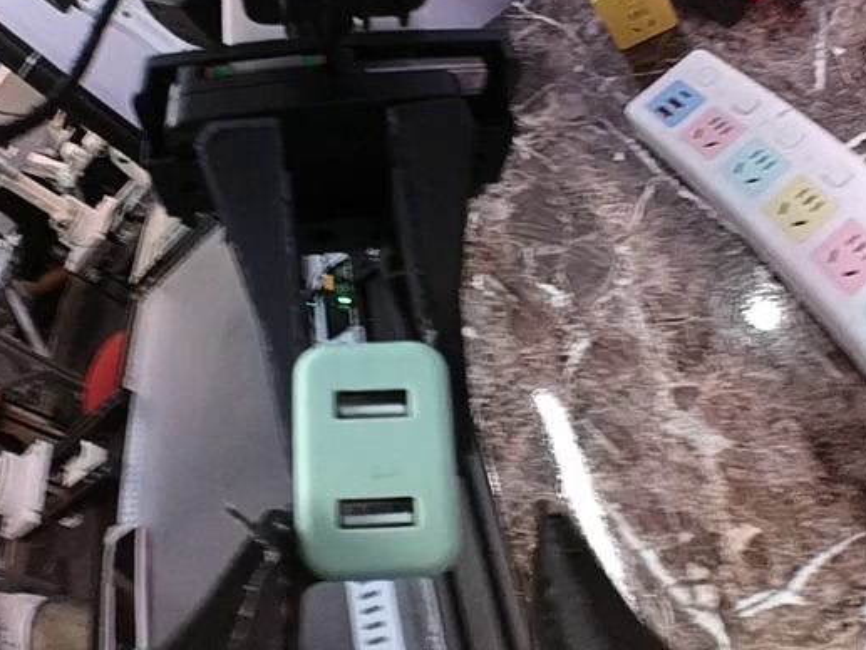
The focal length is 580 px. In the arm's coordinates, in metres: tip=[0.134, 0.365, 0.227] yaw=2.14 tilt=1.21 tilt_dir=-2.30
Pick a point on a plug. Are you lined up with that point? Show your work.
Plug: at (376, 461)
Spot straight below the gripper: (433, 540)
Gap right in the picture ≈ 0.002 m
Gap up in the picture ≈ 0.009 m
Picture right, in the arm's axes = (cos(yaw), sin(yaw)) = (cos(2.14), sin(2.14)) = (-0.539, 0.842)
Picture up, in the arm's axes = (-sin(yaw), cos(yaw)) = (-0.842, -0.539)
Move = gap right * picture right + gap up * picture up = 0.002 * (-0.539, 0.842) + 0.009 * (-0.842, -0.539) = (-0.009, -0.003) m
Goal = tip + move = (0.134, 0.365) + (-0.009, -0.003) = (0.125, 0.362) m
Distance to move = sqrt((-0.009)^2 + (-0.003)^2) = 0.009 m
Lined up (within 0.02 m)? 0.009 < 0.02, so yes
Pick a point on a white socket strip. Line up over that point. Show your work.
White socket strip: at (799, 205)
Spot straight below the gripper: (433, 540)
Gap right in the picture ≈ 0.109 m
Gap up in the picture ≈ 0.167 m
Picture right, in the arm's axes = (cos(yaw), sin(yaw)) = (cos(2.14), sin(2.14)) = (-0.539, 0.842)
Picture up, in the arm's axes = (-sin(yaw), cos(yaw)) = (-0.842, -0.539)
Move = gap right * picture right + gap up * picture up = 0.109 * (-0.539, 0.842) + 0.167 * (-0.842, -0.539) = (-0.199, 0.002) m
Goal = tip + move = (0.134, 0.365) + (-0.199, 0.002) = (-0.065, 0.367) m
Distance to move = sqrt((-0.199)^2 + 0.002^2) = 0.199 m
Lined up to begin with (within 0.02 m)? 0.199 >= 0.02, so no
